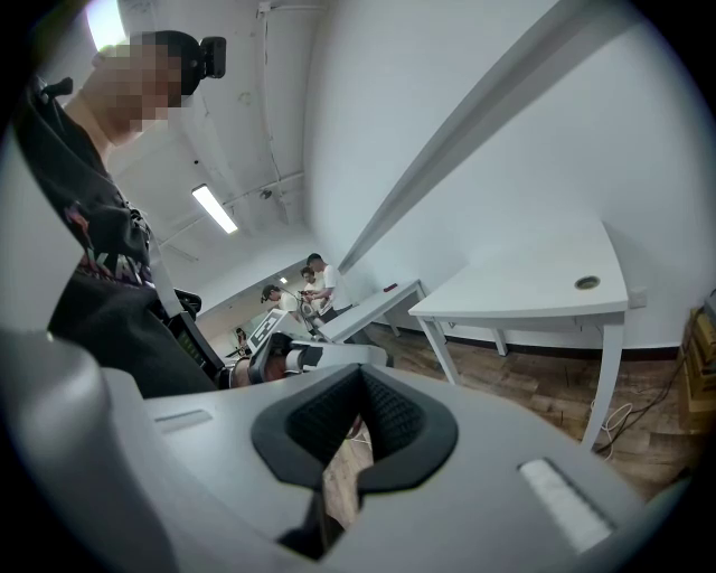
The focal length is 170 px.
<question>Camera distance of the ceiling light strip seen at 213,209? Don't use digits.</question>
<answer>one hundred seventy-five centimetres</answer>
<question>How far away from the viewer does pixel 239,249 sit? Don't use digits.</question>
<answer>three hundred thirty-five centimetres</answer>
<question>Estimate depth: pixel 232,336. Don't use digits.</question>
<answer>four hundred three centimetres</answer>
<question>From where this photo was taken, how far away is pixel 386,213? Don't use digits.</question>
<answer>one hundred fifty-three centimetres</answer>
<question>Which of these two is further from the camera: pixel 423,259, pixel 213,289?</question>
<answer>pixel 213,289</answer>
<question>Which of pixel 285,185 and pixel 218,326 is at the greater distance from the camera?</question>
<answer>pixel 218,326</answer>
